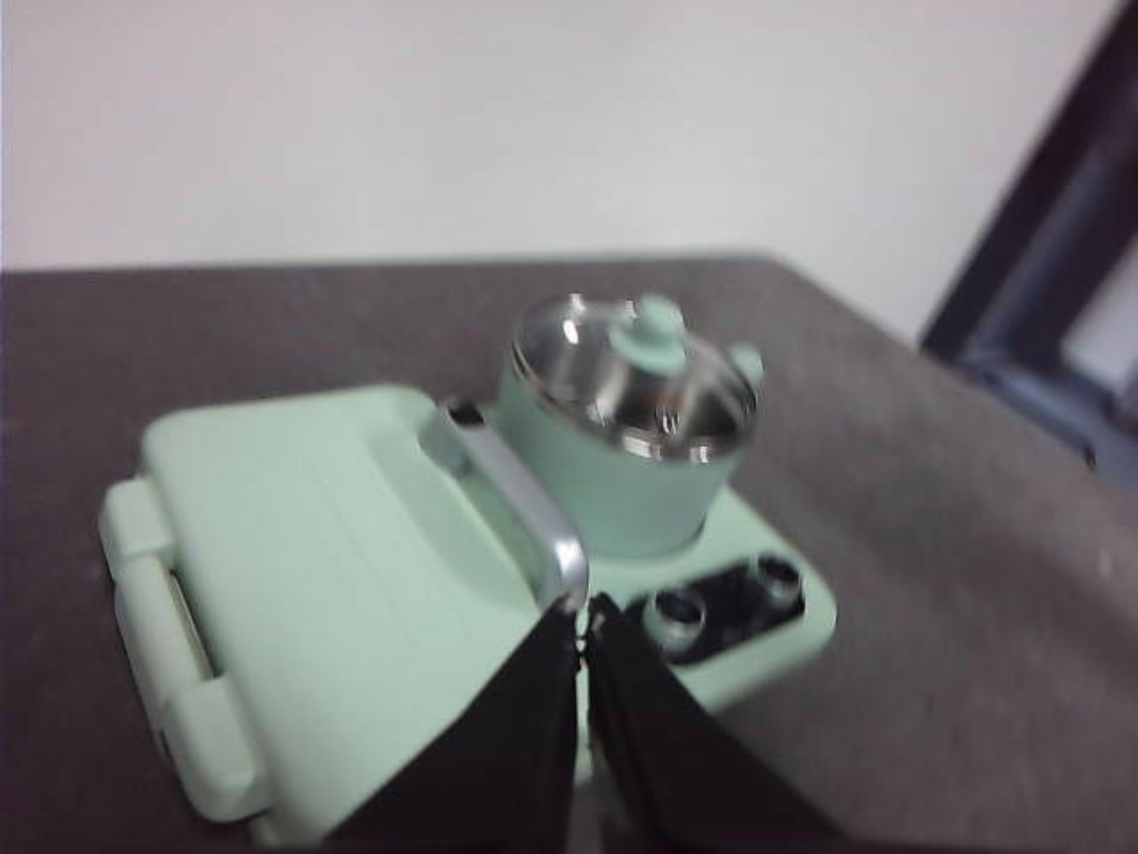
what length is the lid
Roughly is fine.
It comes to about 16 centimetres.
